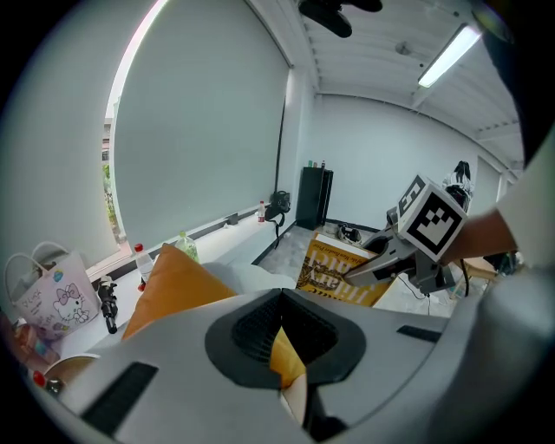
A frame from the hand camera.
What's the camera's distance to the point at (x=336, y=275)? Use a full sentence.
The camera sees the point at (x=336, y=275) at a depth of 0.21 meters.

6 meters: is the point at (x=344, y=224) farther than that from the camera?
No

Could you work out the distance between the point at (x=217, y=187) and the point at (x=177, y=207)? Use a full sentence.
A straight line from the point at (x=217, y=187) to the point at (x=177, y=207) would be 0.32 meters long.

Estimate depth: the point at (x=303, y=132). Use a full sentence.
The estimated depth of the point at (x=303, y=132) from the camera is 1.69 meters.

How far back from the lens is the point at (x=294, y=135)? Use a full sentence.
Relative to the camera, the point at (x=294, y=135) sits at a depth of 1.54 meters.

Between the point at (x=294, y=135) and the point at (x=344, y=224), how far is it? Reply in plain English.
Straight-line distance, the point at (x=344, y=224) to the point at (x=294, y=135): 1.90 meters.

What is the true 3D distance from the point at (x=336, y=275) to the point at (x=303, y=132)? Use a full sentence.
The Euclidean distance from the point at (x=336, y=275) to the point at (x=303, y=132) measures 2.09 meters.

